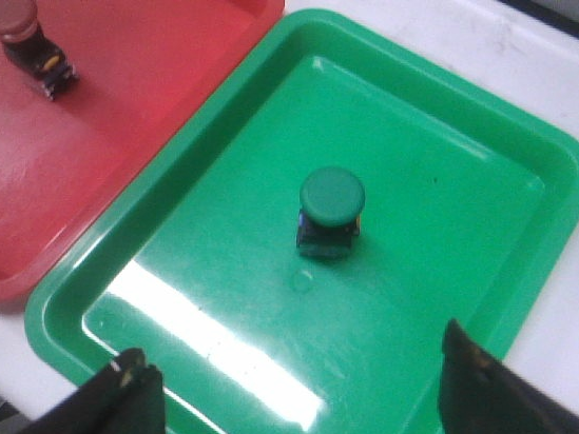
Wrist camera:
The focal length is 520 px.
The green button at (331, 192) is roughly 3.6 cm across.
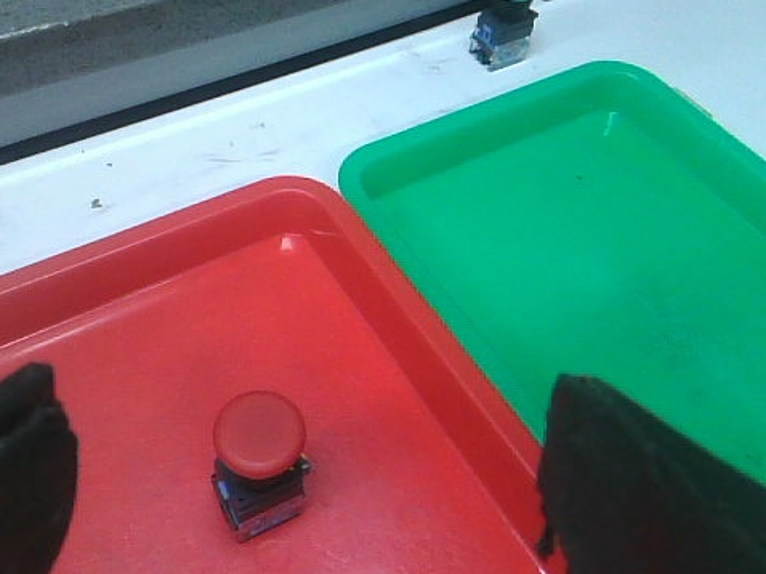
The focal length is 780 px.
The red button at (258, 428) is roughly 3.7 cm across.
